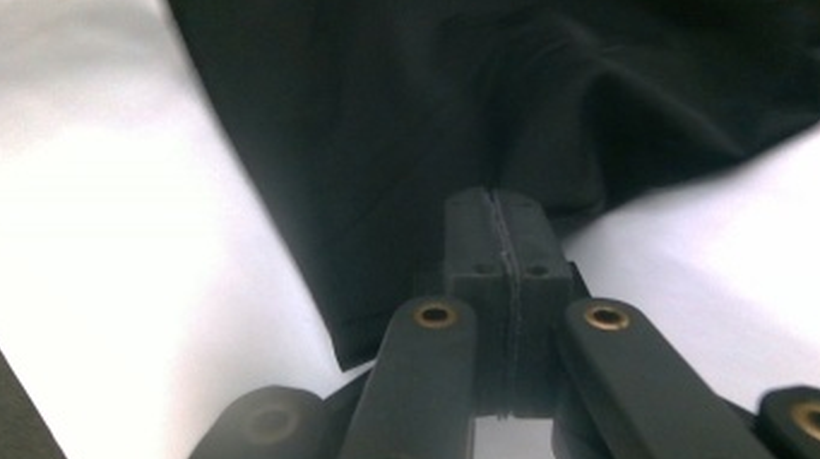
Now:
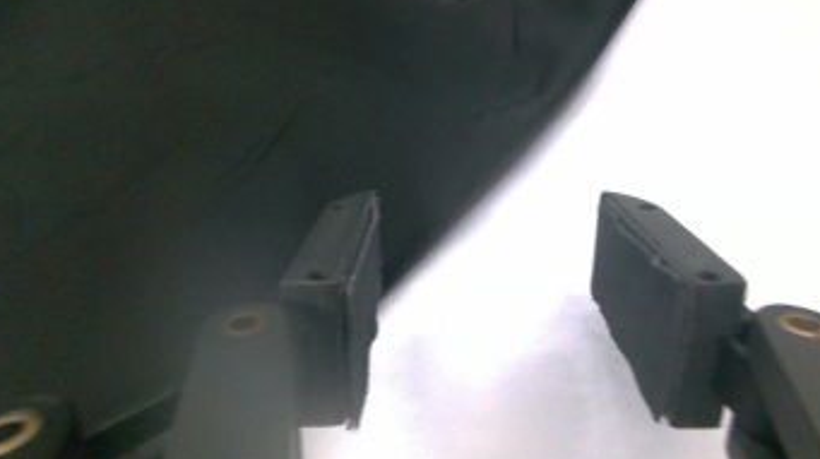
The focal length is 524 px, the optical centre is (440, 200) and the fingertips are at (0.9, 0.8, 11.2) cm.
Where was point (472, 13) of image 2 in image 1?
[771, 7]
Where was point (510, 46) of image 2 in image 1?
[796, 57]
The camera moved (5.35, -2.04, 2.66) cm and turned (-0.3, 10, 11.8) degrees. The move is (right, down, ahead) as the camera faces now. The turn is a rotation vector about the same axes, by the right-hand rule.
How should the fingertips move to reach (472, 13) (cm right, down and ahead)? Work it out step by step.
In image 1: (771, 7)
Lens distortion: small
Corrected for the turn = (771, 7) rotated by (0.3, -10, -11.8) degrees = (614, -30)
Disparity in x = 614 - 472 = 142 px
Pixels from centre = 614 - 440 = 174 px
Depth = (focal length · move right - pixels from centre · move ahead) / disparity = (524 · 5.35 - 174 · 2.66) / 142 = (2803.4 - 462.84) / 142 = 2340.56 / 142 = 16.5 cm
Right of the camera = (x - centre x) · depth / focal length = (472 - 440) · 16.5 / 524 = 1.0 cm
Down from the camera = (y - centre y) · depth / focal length = (13 - 200) · 16.5 / 524 = -5.9 cm
Offset = (right, down, depth) - fingertips = (1.0, -5.9, 16.5) - (0.9, 0.8, 11.2) = (0.1, -6.7, 5.3) cm
Between the fingers? no
